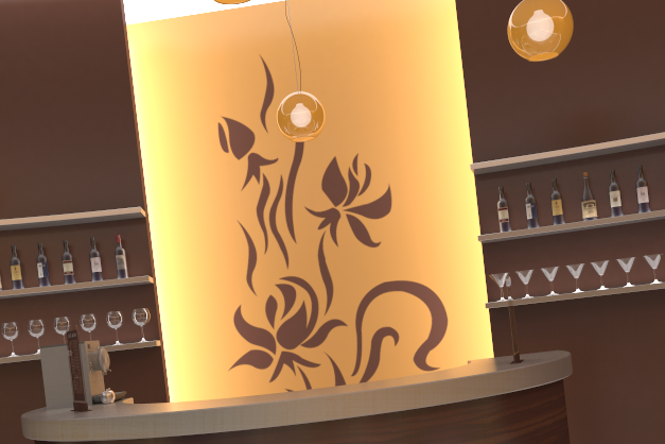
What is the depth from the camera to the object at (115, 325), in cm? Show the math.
Opposite edges: (115, 310), (115, 345)
Physical span parallel to the image plane: about 22.8 cm
Span in the image = 345 - 310 = 35 px
Focal length: about 940 px
Distance from the camera = focal length * physical span / span in the image = 940 * 22.8 / 35 = 612.3 cm
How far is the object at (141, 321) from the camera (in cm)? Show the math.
Opposite edges: (139, 307), (144, 342)
Physical span parallel to the image plane: about 23.1 cm
Span in the image = sqrt((144 - 139)^2 + (342 - 307)^2) = 35 px
Distance from the camera = focal length * physical span / span in the image = 940 * 23.1 / 35 = 620.4 cm
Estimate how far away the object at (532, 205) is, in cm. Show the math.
Opposite edges: (528, 182), (533, 228)
Physical span parallel to the image plane: about 28.6 cm
Span in the image = sqrt((533 - 528)^2 + (228 - 182)^2) = 46 px
Distance from the camera = focal length * physical span / span in the image = 940 * 28.6 / 46 = 584.4 cm
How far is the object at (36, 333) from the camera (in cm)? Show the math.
Opposite edges: (35, 318), (39, 354)
Physical span parallel to the image plane: about 22.9 cm
Span in the image = sqrt((39 - 35)^2 + (354 - 318)^2) = 36 px
Distance from the camera = focal length * physical span / span in the image = 940 * 22.9 / 36 = 597.9 cm
